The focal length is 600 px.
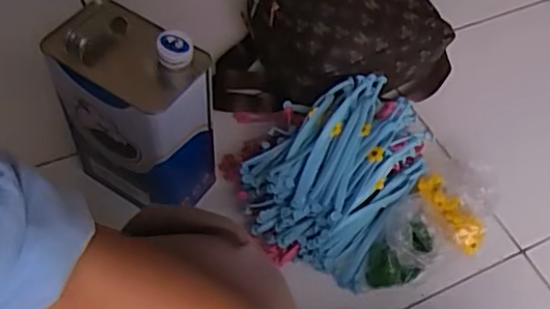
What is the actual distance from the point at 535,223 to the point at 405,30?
1.061 feet

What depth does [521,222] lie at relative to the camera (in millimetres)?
823

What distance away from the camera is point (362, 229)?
2.549ft

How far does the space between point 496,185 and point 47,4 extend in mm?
779

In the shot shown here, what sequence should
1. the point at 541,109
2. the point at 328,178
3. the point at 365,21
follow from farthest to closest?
the point at 541,109
the point at 365,21
the point at 328,178

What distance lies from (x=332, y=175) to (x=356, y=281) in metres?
0.143

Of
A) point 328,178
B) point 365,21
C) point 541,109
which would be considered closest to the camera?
point 328,178

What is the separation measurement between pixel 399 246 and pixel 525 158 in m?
0.287

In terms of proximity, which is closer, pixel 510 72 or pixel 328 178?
pixel 328 178

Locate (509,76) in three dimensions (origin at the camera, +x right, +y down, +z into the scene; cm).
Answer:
(38.4, -12.8, 98.1)

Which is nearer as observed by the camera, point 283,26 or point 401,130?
point 401,130

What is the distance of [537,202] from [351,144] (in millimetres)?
305

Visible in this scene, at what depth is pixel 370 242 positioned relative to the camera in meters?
0.781

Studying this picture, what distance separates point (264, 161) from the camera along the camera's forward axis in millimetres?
771

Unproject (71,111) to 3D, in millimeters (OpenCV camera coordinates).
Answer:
(-234, -49, 700)

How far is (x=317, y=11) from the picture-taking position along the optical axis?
2.719ft

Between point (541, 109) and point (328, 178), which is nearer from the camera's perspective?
point (328, 178)

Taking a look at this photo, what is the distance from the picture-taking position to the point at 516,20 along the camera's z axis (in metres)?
1.070

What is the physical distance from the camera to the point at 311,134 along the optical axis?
77.4 cm

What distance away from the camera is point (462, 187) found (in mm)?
746

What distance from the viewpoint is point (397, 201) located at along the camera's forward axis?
0.779m

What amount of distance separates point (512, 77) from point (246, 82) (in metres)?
0.438

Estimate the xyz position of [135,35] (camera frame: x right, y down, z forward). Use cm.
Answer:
(-15.4, -13.1, 67.3)
